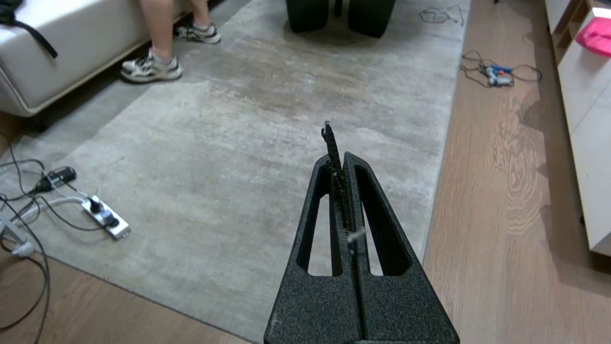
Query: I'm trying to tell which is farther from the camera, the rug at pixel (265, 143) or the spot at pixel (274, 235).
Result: The rug at pixel (265, 143)
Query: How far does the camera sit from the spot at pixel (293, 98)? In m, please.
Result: About 1.777 metres
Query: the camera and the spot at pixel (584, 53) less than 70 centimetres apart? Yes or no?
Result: No
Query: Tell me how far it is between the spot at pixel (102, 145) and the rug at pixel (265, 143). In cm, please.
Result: About 67.6 centimetres
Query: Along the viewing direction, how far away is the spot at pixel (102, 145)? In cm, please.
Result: About 152.8 centimetres
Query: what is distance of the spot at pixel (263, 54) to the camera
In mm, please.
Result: About 2046 millimetres
